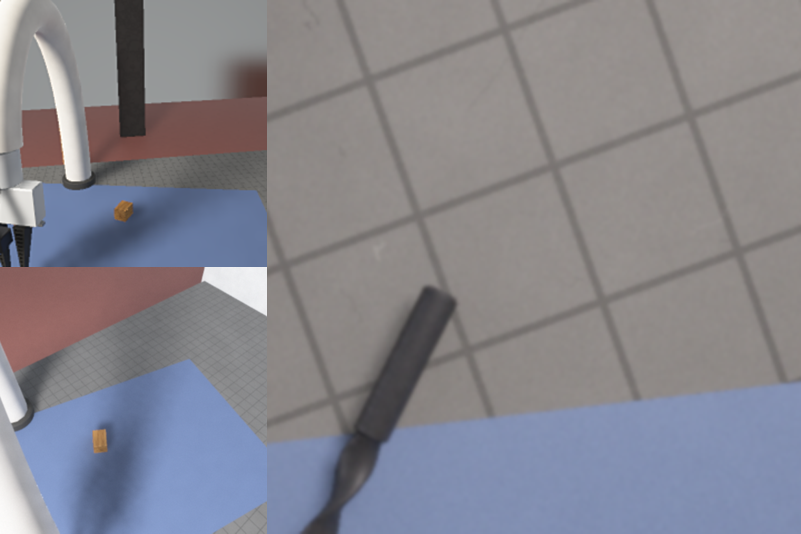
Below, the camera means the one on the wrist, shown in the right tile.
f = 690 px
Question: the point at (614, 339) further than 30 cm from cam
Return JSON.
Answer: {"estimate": false}

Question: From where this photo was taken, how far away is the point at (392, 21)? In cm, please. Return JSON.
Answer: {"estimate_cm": 12.2}

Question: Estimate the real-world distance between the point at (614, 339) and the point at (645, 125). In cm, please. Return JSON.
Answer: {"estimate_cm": 3.8}

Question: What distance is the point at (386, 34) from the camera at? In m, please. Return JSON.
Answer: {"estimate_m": 0.122}

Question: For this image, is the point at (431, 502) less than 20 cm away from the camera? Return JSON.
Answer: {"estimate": true}

